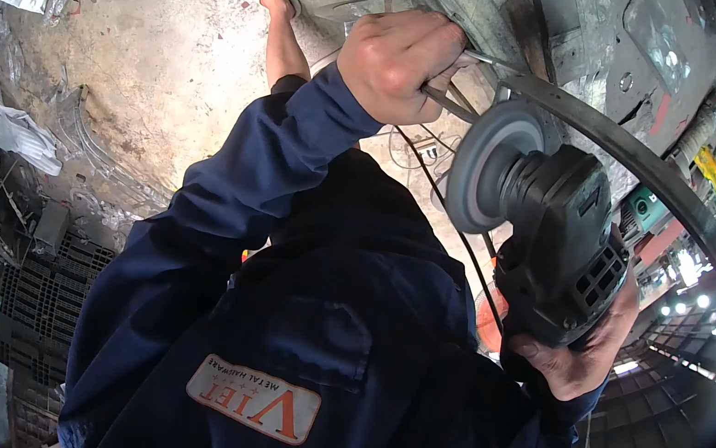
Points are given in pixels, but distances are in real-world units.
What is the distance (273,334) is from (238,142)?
163 mm

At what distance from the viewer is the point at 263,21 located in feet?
2.637

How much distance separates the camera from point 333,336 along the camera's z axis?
0.575 feet

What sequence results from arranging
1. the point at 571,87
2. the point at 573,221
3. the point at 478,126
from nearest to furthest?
the point at 573,221
the point at 478,126
the point at 571,87

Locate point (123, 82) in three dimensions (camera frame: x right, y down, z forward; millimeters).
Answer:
(-1020, -607, 805)

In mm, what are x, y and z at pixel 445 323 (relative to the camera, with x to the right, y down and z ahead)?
(80, 91, 239)

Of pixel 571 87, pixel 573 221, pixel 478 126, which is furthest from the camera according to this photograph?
pixel 571 87

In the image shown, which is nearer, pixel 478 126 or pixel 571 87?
pixel 478 126

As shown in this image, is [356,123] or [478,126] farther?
[356,123]

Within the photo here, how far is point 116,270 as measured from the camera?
0.164m

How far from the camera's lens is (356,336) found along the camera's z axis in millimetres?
176

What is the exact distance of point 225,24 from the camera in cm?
77.1

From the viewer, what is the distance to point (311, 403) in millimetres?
142

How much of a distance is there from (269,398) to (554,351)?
168 millimetres

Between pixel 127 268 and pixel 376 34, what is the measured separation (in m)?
0.257

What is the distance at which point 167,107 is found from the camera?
98.8 centimetres

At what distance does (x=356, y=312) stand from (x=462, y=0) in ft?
0.683

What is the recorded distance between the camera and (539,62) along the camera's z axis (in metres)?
0.147

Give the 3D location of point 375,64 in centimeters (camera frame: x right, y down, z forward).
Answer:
(1.2, -9.9, 15.7)

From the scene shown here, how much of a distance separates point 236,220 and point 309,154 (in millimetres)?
87

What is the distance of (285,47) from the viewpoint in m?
0.632

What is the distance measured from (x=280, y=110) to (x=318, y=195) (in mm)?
169
